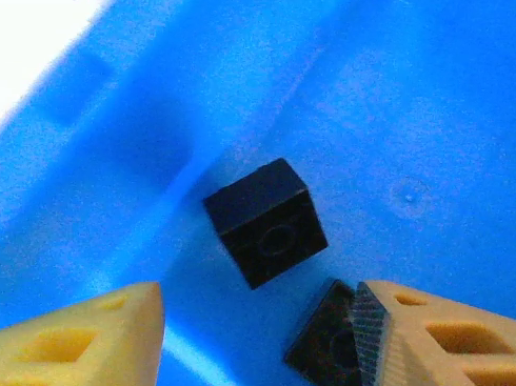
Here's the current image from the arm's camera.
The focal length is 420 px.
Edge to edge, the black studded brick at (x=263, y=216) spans three centimetres.
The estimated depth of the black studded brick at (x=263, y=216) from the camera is thirteen centimetres.
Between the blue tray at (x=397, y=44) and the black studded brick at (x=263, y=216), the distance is ten centimetres.
